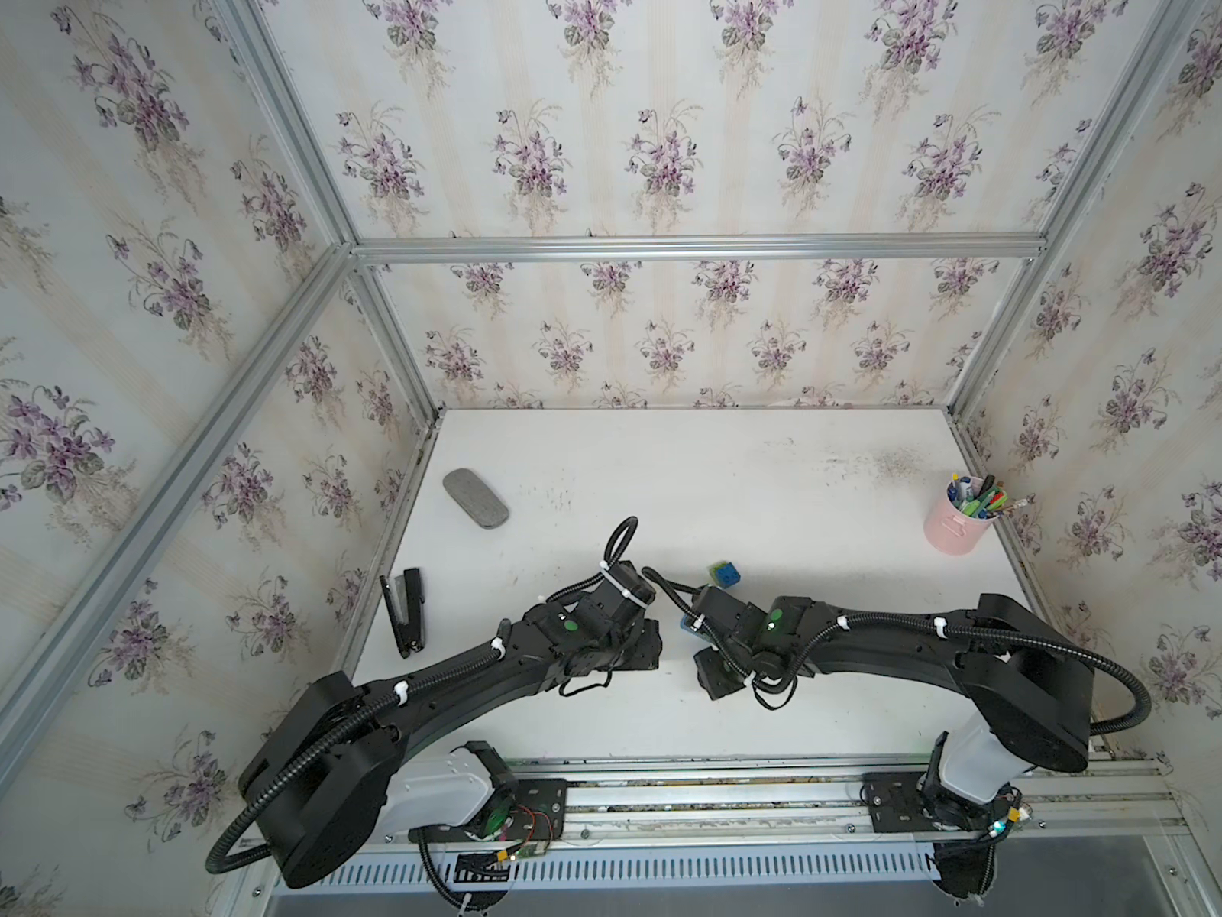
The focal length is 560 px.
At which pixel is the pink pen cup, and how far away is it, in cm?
(949, 529), 94.5 cm
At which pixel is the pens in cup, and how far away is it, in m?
(968, 494), 0.963 m
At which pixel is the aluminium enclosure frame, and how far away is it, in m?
(83, 629), 0.504 m
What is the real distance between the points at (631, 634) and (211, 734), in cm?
53.6
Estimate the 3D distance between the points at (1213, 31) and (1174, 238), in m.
0.242
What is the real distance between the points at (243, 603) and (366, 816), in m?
0.467
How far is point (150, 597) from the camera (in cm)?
60.9
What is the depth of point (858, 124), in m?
0.855
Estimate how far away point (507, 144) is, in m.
0.858
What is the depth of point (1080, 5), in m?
0.740
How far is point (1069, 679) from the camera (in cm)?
46.3
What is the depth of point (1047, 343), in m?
1.003
